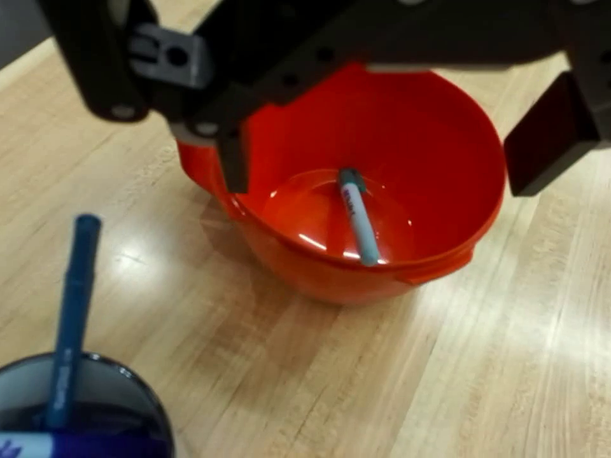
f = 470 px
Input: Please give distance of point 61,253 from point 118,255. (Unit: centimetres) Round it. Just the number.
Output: 3
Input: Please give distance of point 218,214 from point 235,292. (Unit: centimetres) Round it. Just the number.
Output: 5
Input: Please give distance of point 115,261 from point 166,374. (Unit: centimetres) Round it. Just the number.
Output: 7
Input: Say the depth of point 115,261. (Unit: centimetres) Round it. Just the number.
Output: 24
